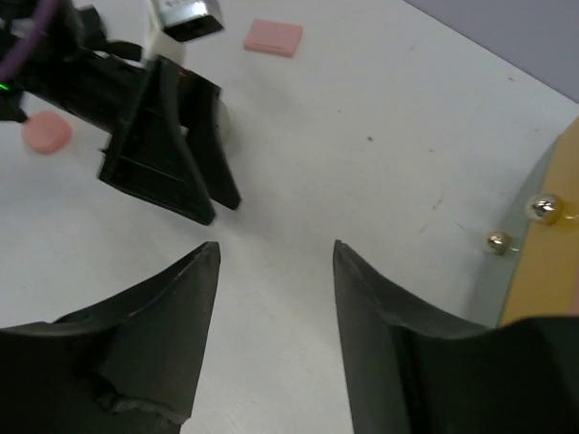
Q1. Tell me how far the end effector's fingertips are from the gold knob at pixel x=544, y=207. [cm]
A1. roughly 20.8 cm

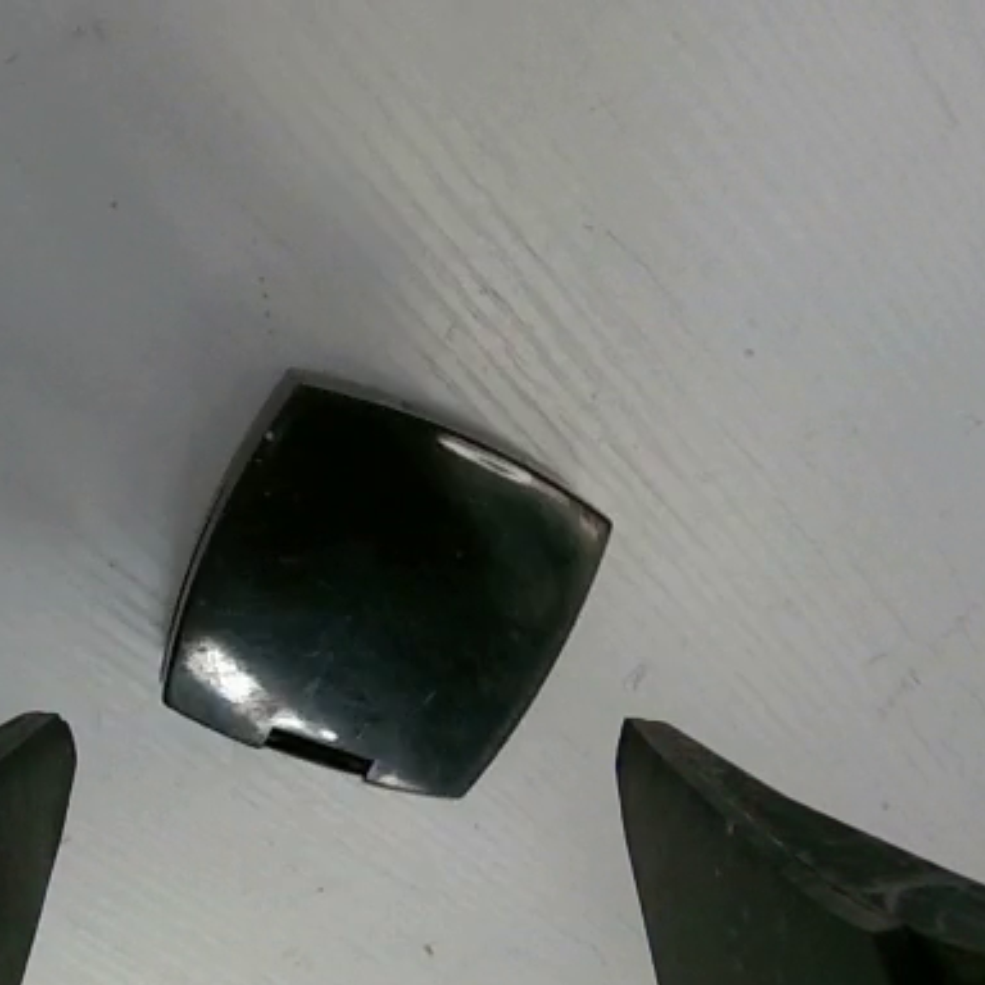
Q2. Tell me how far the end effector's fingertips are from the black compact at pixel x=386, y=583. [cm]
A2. roughly 3.5 cm

